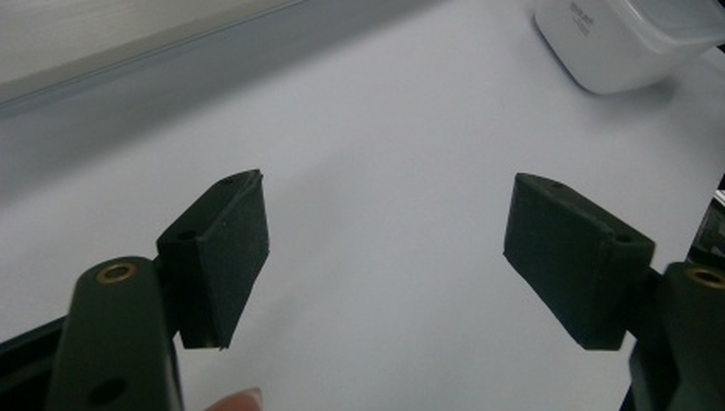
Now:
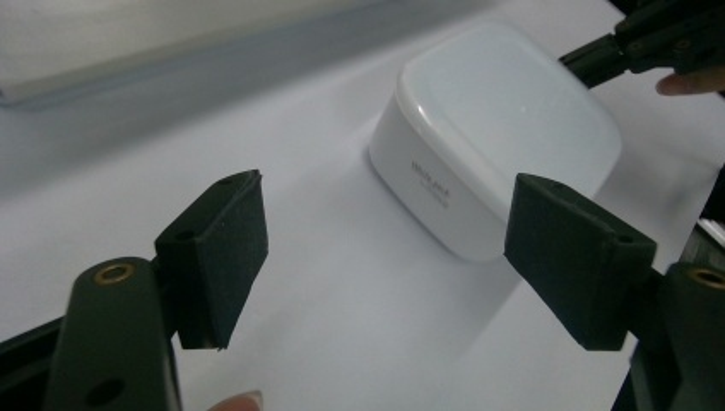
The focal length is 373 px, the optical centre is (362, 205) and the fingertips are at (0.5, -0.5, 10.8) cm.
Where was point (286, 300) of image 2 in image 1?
[288, 296]
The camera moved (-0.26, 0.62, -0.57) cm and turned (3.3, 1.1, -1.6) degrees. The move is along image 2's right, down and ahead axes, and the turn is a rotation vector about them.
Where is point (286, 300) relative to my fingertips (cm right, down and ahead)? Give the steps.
Same point in image 1: (288, 296)
Lens distortion: small
Corrected for the turn = (288, 296) rotated by (-3.3, -1.1, 1.6) degrees = (276, 317)
Shift in y = 317 - 300 = 17 px
Pixels from centre = 317 - 205 = 112 px
Depth = (focal length * move down - pixels from centre * move ahead) / shift = (373 * 0.62 - 112 * (-0.57)) / 17 = (231.26 - (-63.84)) / 17 = 295.1 / 17 = 17.4 cm
Right of the camera = (x - centre x) * depth / focal length = (286 - 362) * 17.4 / 373 = -3.5 cm
Down from the camera = (y - centre y) * depth / focal length = (300 - 205) * 17.4 / 373 = 4.4 cm
From the fingertips = (right, down, depth) - fingertips = (-3.5, 4.4, 17.4) - (0.5, -0.5, 10.8) = (-4.0, 4.9, 6.6) cm
Between the fingers? no
